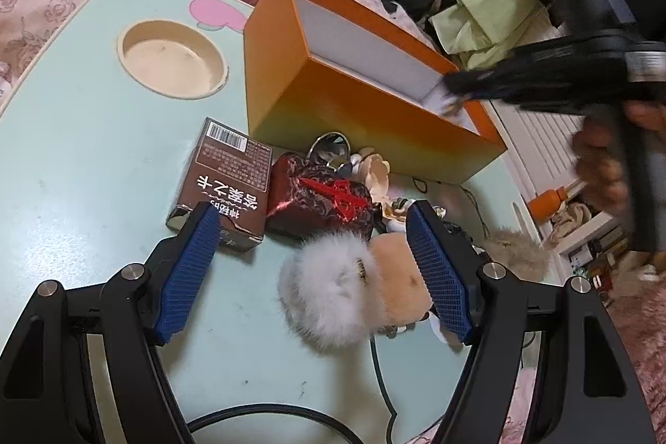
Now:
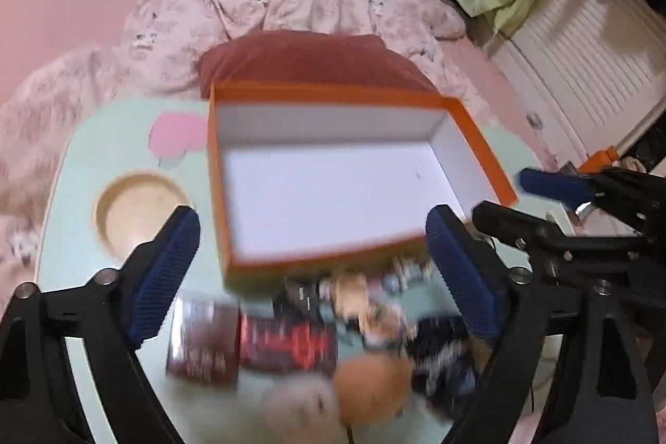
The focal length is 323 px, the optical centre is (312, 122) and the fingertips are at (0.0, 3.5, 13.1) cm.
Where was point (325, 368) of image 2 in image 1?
[364, 233]
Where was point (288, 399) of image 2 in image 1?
[325, 258]
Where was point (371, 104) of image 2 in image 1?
[394, 45]
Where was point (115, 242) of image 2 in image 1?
[134, 72]
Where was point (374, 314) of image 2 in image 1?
[398, 203]
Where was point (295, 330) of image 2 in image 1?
[334, 180]
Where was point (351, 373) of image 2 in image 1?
[389, 245]
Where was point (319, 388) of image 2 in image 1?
[359, 252]
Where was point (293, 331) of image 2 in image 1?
[333, 180]
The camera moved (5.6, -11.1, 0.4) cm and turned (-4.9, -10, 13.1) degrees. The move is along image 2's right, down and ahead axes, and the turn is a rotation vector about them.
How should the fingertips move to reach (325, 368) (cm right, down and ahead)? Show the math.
In image 1: (364, 233)
Lens distortion: too large to triangulate
Depth by eye ≈ 14.9 cm
Right of the camera ≈ 0.7 cm
Down from the camera ≈ 14.5 cm
Offset = (right, down, depth) − fingertips = (0.7, 14.5, 14.9) − (0.0, 3.5, 13.1) = (0.7, 11.0, 1.8) cm
Would the fingertips close on that exact spot? no
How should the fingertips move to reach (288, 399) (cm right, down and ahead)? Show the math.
In image 1: (325, 258)
Lens distortion: too large to triangulate
Depth by eye ≈ 13.1 cm
Right of the camera ≈ -1.4 cm
Down from the camera ≈ 15.5 cm
Offset = (right, down, depth) − fingertips = (-1.4, 15.5, 13.1) − (0.0, 3.5, 13.1) = (-1.4, 12.0, 0.0) cm
Would the fingertips close on that exact spot? no
